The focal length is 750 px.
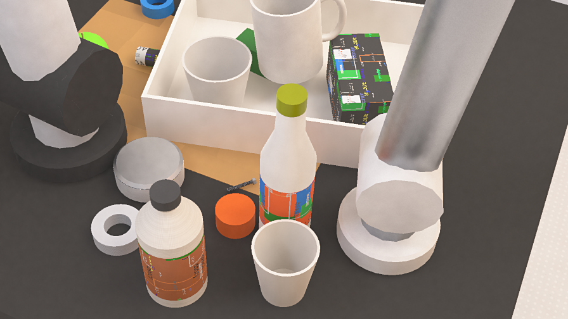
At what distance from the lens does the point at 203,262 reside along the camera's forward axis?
80.5 cm

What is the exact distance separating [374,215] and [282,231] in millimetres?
103

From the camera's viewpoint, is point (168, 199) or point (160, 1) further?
point (160, 1)

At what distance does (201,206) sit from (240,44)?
0.23 metres

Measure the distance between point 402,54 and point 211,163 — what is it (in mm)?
347

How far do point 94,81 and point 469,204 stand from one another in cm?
47.7

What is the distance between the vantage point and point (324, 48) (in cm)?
111.7

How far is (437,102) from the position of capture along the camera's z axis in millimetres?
687

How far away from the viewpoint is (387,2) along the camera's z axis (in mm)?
1079

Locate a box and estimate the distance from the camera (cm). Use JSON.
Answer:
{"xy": [357, 78], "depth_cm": 96.2}

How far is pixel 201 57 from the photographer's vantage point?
3.315 ft

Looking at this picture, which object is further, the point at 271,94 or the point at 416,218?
the point at 271,94

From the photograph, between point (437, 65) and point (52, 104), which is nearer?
point (437, 65)

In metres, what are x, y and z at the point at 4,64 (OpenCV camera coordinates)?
(-0.316, -0.107, 0.853)

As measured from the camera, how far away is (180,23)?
1060 millimetres

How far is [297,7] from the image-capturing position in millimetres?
1001

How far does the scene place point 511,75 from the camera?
3.605 feet

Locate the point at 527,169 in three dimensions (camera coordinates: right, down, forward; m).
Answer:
(0.316, 0.013, 0.980)

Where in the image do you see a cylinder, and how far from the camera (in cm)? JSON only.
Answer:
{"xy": [235, 216], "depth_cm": 88.1}

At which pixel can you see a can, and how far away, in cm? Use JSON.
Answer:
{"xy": [147, 166], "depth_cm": 91.5}
